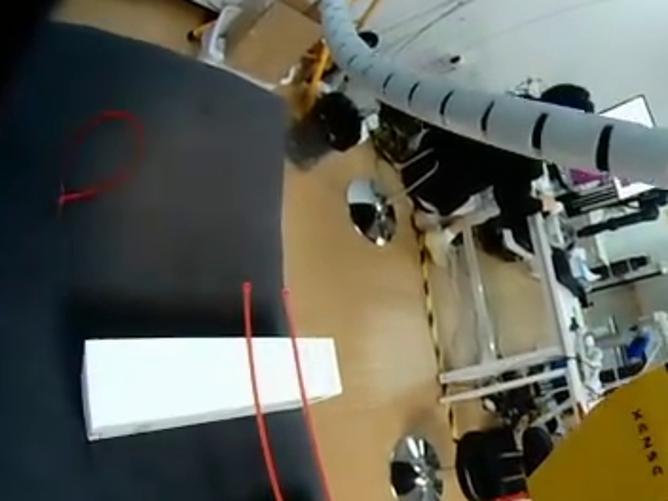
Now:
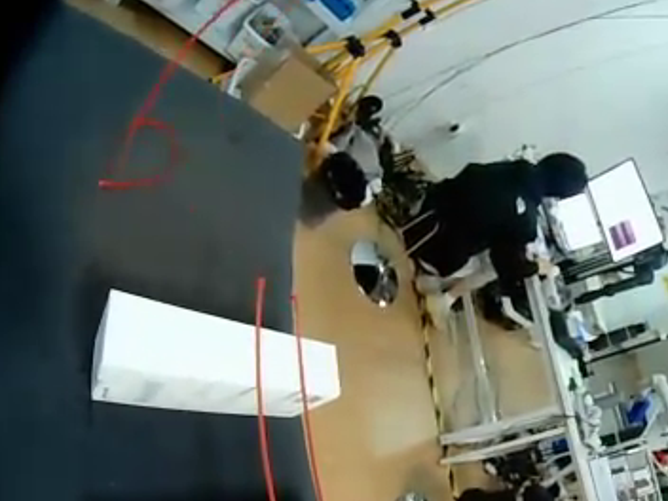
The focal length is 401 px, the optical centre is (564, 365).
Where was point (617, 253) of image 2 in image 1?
[623, 190]
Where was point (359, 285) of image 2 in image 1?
[355, 225]
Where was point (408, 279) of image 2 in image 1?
[407, 215]
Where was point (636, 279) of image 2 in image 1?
[640, 215]
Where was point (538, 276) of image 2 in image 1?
[541, 213]
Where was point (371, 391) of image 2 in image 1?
[370, 334]
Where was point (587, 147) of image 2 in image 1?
[594, 80]
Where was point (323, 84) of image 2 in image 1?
[313, 25]
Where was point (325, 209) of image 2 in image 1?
[319, 151]
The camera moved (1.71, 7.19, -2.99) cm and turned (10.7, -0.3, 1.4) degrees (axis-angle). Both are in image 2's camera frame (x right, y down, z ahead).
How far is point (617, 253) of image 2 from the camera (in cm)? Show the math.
Match in image 1: (623, 190)
Lens distortion: too large to triangulate
Depth by eye ≈ 233.8 cm
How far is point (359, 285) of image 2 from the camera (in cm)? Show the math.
Match in image 1: (355, 225)
Lens distortion: too large to triangulate
Depth by eye ≈ 174.9 cm
